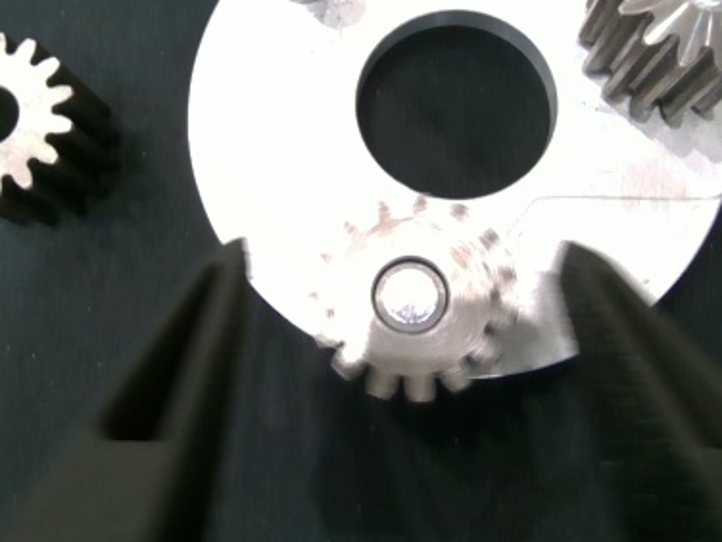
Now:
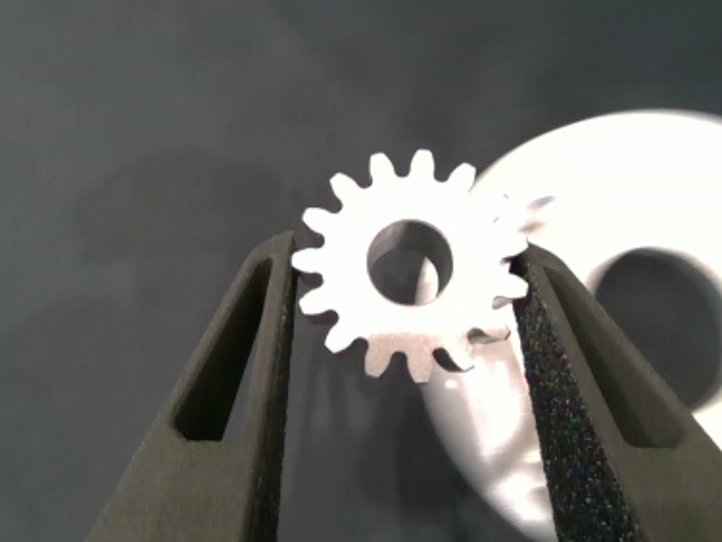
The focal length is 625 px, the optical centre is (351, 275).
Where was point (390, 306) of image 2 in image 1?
moved
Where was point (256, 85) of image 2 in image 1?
out of view
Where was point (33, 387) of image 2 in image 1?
out of view
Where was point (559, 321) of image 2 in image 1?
on the gripper
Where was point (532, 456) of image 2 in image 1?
[295, 246]
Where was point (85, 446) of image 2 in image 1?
out of view
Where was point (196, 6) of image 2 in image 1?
out of view
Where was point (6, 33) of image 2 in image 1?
out of view
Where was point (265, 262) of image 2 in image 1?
on the gripper
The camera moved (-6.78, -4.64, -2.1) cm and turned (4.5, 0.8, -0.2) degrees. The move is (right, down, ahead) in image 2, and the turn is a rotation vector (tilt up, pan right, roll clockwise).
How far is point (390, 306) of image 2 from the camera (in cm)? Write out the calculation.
In image 1: it moved, so can't triangulate
Estimated depth ≈ 10.5 cm
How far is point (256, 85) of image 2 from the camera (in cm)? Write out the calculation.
In image 1: out of view, so can't triangulate
Estimated depth ≈ 21.4 cm
